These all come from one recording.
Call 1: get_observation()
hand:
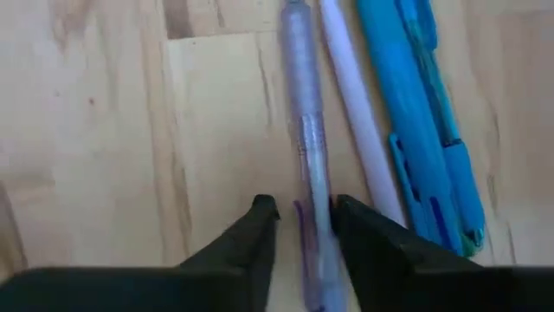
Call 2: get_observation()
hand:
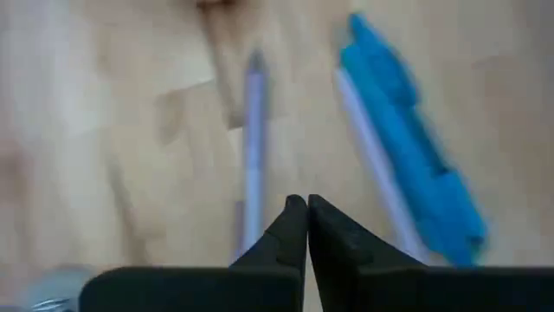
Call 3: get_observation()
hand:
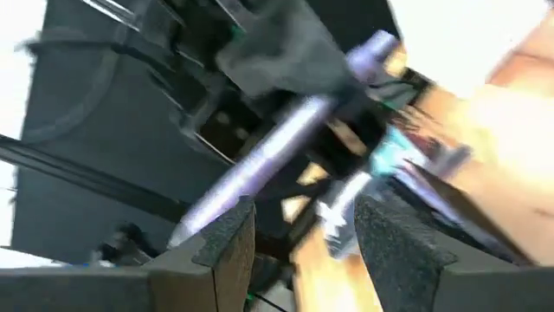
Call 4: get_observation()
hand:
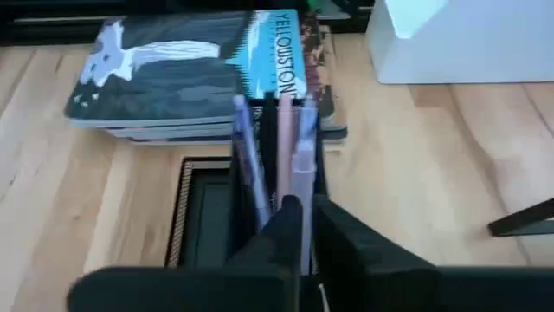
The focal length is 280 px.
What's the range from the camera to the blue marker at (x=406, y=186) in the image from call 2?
Roughly 14.3 cm.
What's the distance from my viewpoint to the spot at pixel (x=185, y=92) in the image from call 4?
26.4 cm from the camera.
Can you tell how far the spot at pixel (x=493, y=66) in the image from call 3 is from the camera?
That's 37.7 cm.
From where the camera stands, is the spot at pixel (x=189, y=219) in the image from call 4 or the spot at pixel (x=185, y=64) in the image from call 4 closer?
The spot at pixel (x=189, y=219) in the image from call 4.
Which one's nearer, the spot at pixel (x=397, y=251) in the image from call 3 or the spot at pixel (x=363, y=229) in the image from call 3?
Closer: the spot at pixel (x=397, y=251) in the image from call 3
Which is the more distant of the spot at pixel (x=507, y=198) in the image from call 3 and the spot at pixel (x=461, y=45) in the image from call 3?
The spot at pixel (x=461, y=45) in the image from call 3.
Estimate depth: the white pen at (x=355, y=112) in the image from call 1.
The white pen at (x=355, y=112) in the image from call 1 sits about 10.0 cm away.
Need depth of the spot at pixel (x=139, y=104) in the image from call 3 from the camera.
Looks like 124.4 cm.
